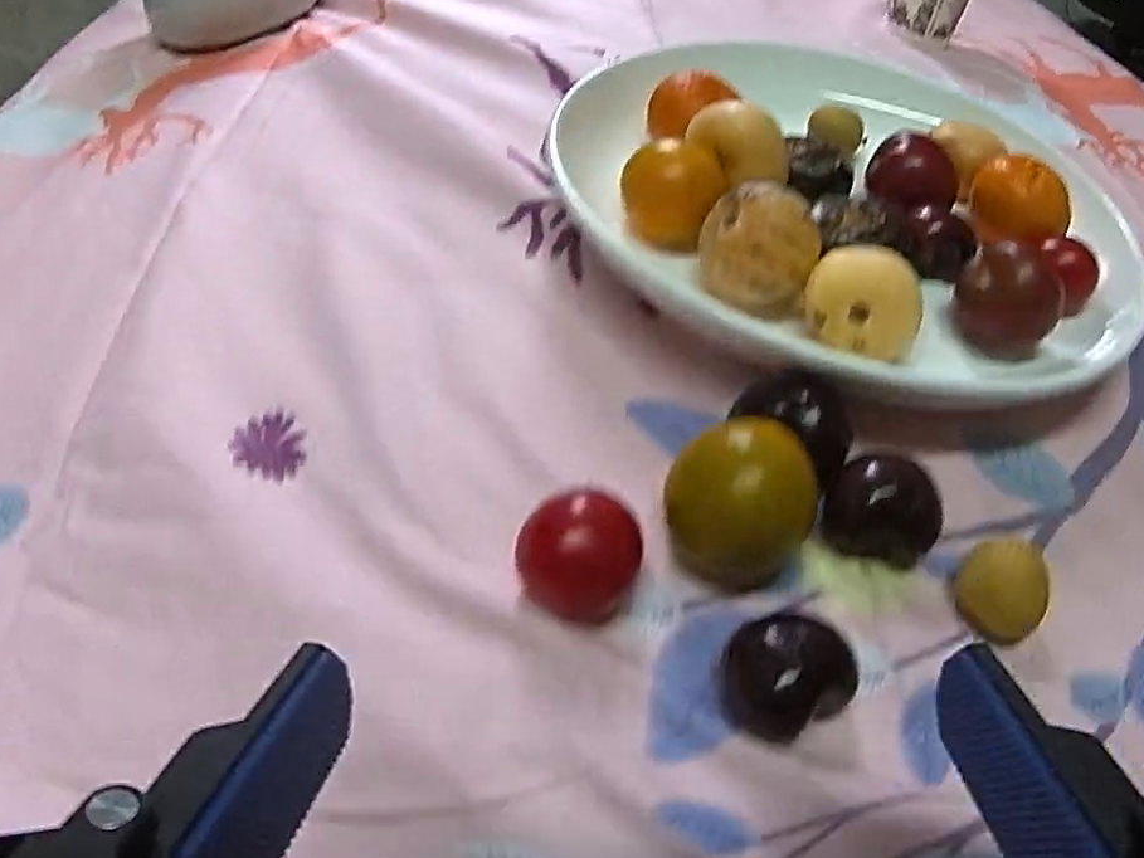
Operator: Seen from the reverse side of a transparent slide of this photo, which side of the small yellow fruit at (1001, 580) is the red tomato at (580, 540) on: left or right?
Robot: Right.
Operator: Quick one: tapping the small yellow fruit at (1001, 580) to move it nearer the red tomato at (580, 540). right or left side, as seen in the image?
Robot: Right.
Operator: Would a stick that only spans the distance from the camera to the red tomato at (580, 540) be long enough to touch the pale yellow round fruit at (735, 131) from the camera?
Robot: No.
